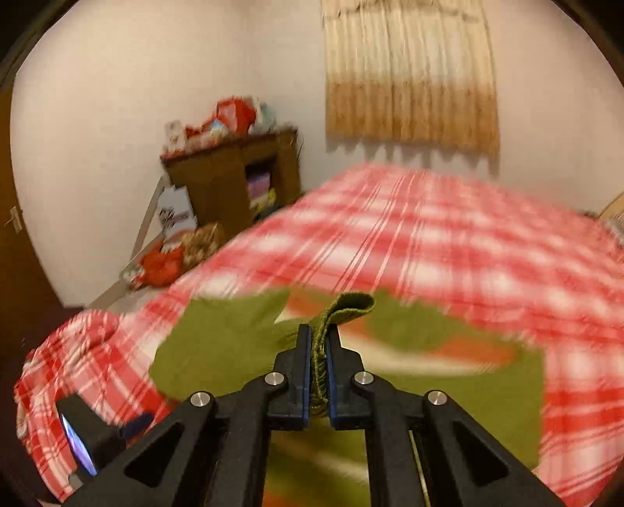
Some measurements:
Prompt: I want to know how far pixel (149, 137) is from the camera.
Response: ~1279mm

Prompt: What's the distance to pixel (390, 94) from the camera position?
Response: ~1480mm

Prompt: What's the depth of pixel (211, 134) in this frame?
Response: ~1396mm

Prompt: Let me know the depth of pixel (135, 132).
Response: ~1151mm

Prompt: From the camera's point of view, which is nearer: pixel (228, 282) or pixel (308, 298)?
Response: Pixel (308, 298)

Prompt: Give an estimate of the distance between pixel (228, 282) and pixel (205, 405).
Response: ~372mm

